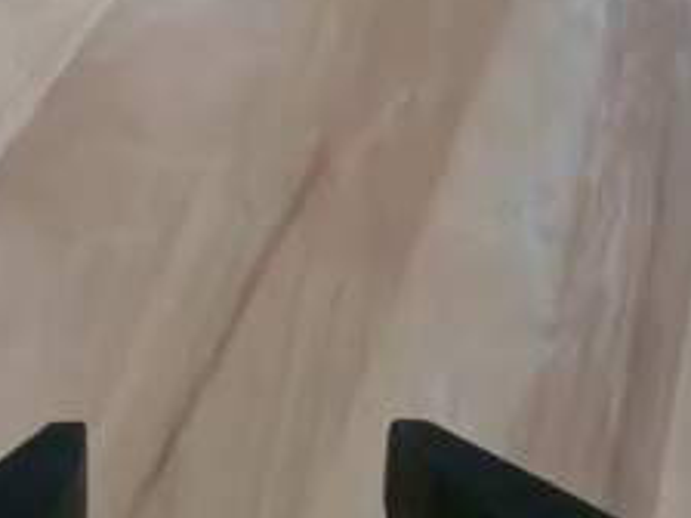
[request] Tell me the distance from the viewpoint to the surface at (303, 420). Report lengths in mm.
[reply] Maybe 166 mm.
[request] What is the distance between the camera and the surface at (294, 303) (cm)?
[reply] 18.4 cm from the camera.
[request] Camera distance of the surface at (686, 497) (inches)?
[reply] Maybe 6.1 in.
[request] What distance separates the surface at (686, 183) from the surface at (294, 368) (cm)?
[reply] About 8.1 cm, straight-line.
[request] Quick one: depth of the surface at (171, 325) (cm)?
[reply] 18.1 cm or so.
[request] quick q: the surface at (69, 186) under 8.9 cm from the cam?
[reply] No.
